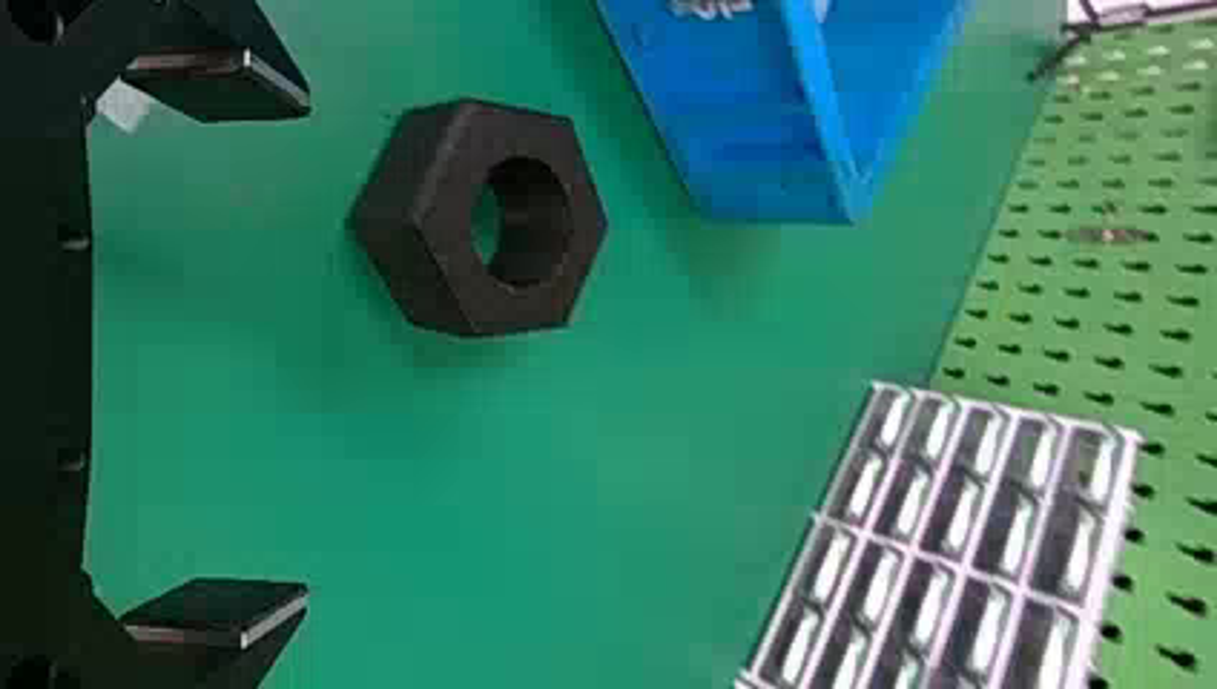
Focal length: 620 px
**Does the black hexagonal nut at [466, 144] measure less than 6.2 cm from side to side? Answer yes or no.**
no

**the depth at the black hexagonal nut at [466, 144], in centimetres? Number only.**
21.3

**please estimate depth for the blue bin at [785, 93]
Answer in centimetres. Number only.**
29.4

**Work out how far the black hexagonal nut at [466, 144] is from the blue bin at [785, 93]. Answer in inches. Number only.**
6.5

